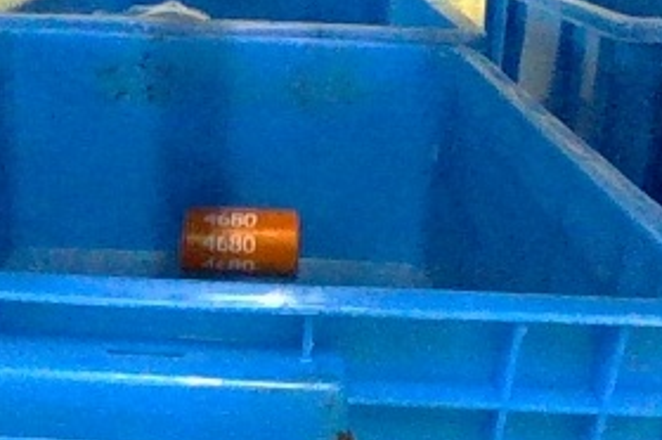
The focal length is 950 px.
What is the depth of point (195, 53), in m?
0.629
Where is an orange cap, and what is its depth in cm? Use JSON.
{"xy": [225, 240], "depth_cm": 61.8}
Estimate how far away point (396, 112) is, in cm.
63.7
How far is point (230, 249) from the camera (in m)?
0.618
